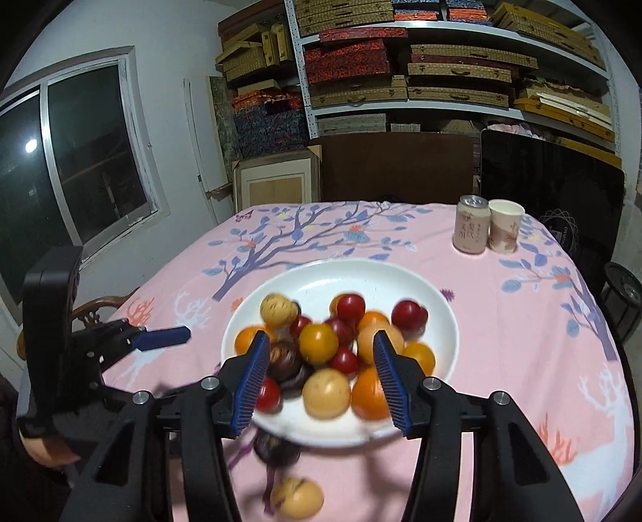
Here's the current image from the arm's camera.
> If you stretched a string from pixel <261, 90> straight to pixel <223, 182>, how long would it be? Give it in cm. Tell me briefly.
A straight line from pixel <261, 90> to pixel <223, 182> would be 71.7 cm long.
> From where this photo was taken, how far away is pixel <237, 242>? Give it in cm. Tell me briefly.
From the viewpoint of this photo, pixel <237, 242> is 54.7 cm away.
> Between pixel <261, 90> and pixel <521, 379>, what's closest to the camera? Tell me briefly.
Of pixel <261, 90> and pixel <521, 379>, the camera is closer to pixel <521, 379>.
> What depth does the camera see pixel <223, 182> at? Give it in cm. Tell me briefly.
From where the picture was taken, pixel <223, 182> is about 154.6 cm away.
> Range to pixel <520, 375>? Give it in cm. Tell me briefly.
In this image, the depth of pixel <520, 375> is roughly 18.2 cm.
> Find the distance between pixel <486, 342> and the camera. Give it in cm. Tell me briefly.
The distance from the camera to pixel <486, 342> is 23.5 cm.
